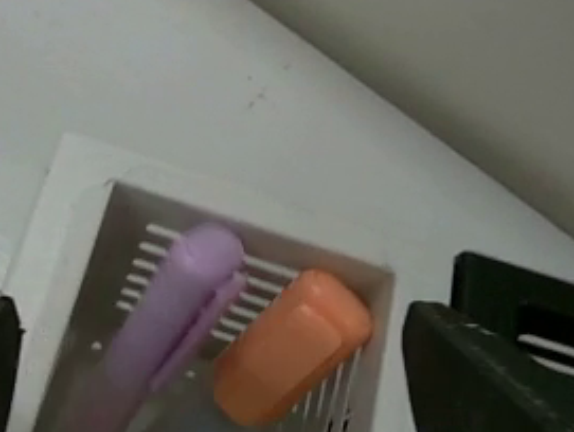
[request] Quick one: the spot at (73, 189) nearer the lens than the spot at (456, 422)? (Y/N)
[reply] N
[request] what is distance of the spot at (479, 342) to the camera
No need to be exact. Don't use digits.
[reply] twelve centimetres
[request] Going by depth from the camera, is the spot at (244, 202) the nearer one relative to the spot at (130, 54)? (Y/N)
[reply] Y
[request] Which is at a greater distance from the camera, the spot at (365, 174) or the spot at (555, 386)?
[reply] the spot at (365, 174)
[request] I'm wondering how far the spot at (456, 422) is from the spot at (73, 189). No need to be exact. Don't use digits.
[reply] eleven centimetres
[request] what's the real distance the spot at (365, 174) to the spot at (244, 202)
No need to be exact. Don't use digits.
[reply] eighteen centimetres
